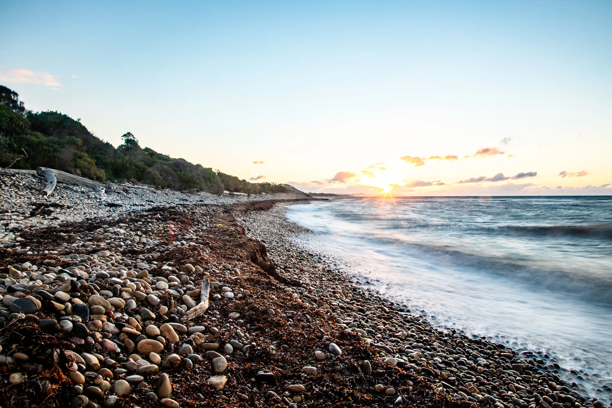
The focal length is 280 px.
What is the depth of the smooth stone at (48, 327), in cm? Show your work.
Opposite edges: (38, 326), (59, 326)
Real span ≈ 16.5 cm
Apparent span = 59 - 38 = 21 px
Distance = focal length * real span / apparent span = 280 * 16.5 / 21 = 220.0 cm
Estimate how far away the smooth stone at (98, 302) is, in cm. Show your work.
Opposite edges: (89, 298), (110, 306)
Real span ≈ 22.3 cm
Apparent span = sqrt((110 - 89)^2 + (306 - 298)^2) = 22 px
Distance = focal length * real span / apparent span = 280 * 22.3 / 22 = 283.8 cm
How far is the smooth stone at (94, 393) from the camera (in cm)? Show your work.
Opposite edges: (83, 389), (103, 394)
Real span ≈ 13.6 cm
Apparent span = sqrt((103 - 83)^2 + (394 - 389)^2) = 21 px
Distance = focal length * real span / apparent span = 280 * 13.6 / 21 = 181.3 cm
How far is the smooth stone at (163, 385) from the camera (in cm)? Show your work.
Opposite edges: (162, 373), (165, 398)
Real span ≈ 18.5 cm
Apparent span = sqrt((165 - 162)^2 + (398 - 373)^2) = 25 px
Distance = focal length * real span / apparent span = 280 * 18.5 / 25 = 207.2 cm
